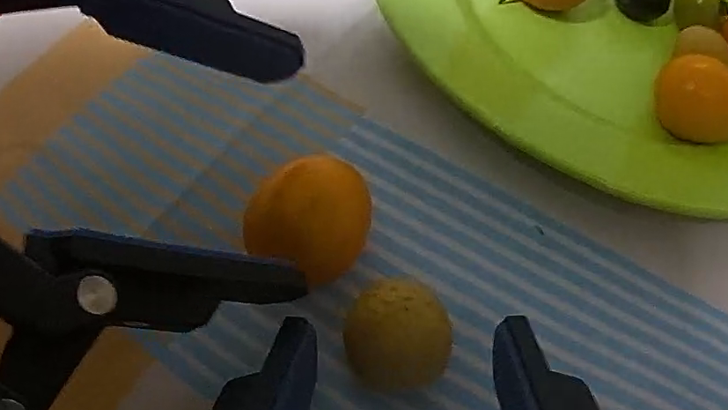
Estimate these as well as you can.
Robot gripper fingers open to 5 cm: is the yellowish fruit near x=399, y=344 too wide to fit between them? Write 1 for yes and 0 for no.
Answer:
0
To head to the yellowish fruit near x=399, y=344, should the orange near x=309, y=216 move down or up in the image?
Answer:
down
